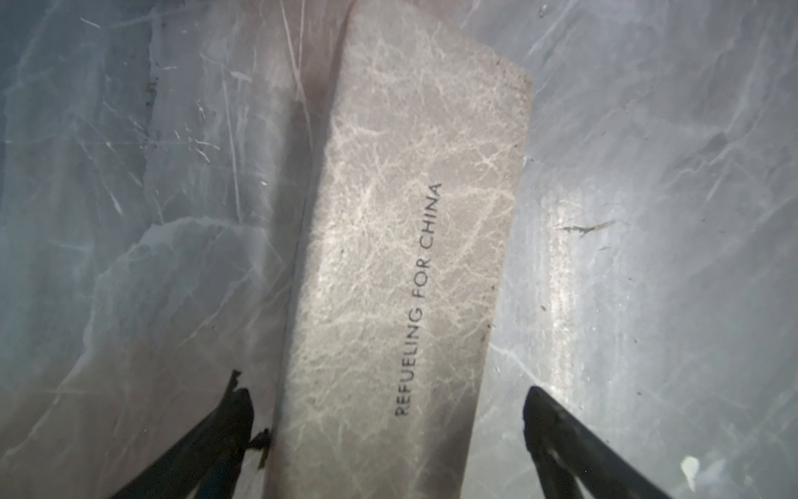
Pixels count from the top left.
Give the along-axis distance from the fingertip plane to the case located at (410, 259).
12 millimeters
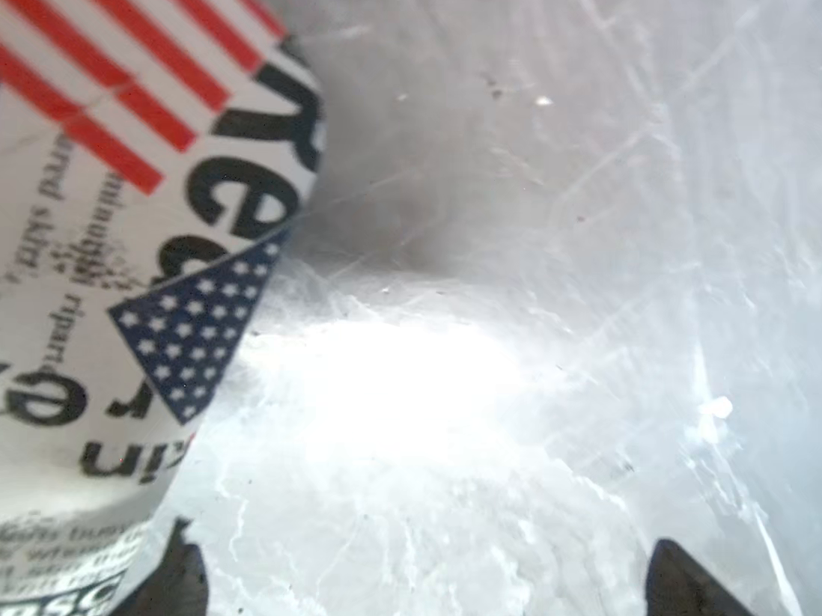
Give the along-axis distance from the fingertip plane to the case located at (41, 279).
11 millimeters
